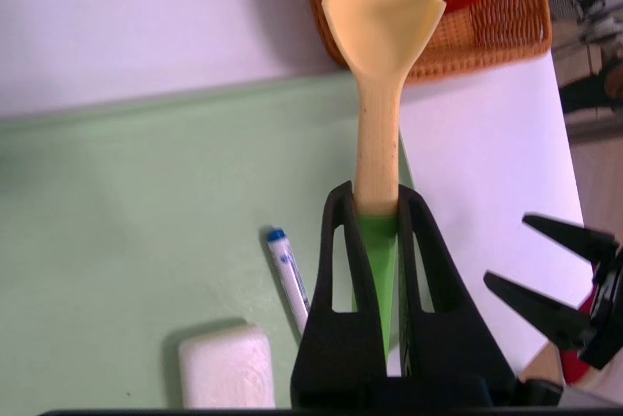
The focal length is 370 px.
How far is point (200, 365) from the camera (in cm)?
24.8
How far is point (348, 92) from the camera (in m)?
0.36
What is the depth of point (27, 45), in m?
0.23
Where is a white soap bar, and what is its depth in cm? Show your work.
Location: (225, 356)
Edges: (180, 372), (271, 365)
Span in the image = sqrt((271 - 180)^2 + (372 - 365)^2) = 91 px
Physical span: about 6.4 cm
Distance from the camera = focal length * physical span / span in the image = 370 * 6.4 / 91 = 26.0 cm
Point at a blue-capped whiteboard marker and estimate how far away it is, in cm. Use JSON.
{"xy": [279, 246], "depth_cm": 29.8}
